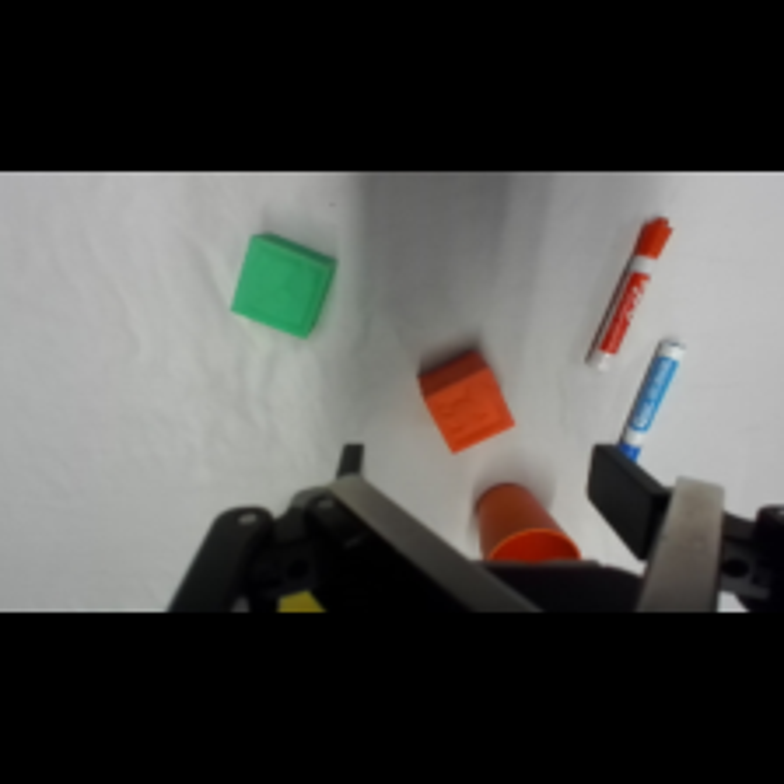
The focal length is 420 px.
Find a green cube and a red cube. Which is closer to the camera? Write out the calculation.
Green cube: pixel (285, 285), depth ≈ 29.7 cm
Red cube: pixel (463, 397), depth ≈ 33.4 cm
Depths: 29.7 < 33.4
Closer to the camera: green cube
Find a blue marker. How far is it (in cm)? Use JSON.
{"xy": [652, 397], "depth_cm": 37.8}
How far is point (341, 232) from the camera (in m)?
0.33
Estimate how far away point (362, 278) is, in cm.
34.6
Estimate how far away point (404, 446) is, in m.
0.40
